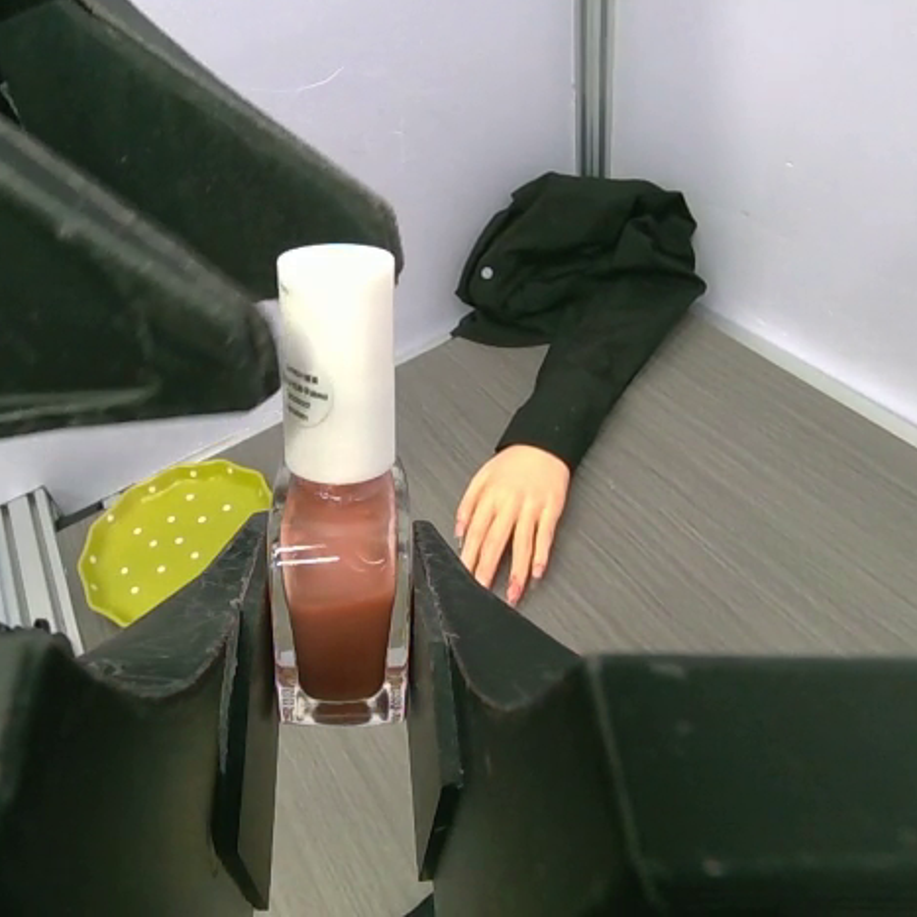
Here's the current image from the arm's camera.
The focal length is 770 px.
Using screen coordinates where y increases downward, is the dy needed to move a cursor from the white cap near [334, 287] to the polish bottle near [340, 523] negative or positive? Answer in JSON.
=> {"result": "positive"}
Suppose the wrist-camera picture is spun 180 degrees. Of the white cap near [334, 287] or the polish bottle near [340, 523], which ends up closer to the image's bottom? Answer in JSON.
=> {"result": "the white cap"}
